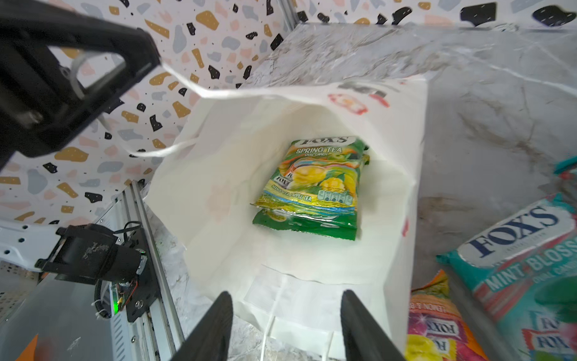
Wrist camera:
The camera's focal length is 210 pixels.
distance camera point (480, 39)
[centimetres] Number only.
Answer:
37.1
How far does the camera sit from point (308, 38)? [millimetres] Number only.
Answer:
631
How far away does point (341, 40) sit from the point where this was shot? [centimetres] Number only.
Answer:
55.1
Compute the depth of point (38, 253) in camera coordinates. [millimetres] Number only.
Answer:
318
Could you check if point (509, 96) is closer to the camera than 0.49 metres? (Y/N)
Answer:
Y
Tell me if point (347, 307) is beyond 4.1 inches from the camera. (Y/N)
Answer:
N
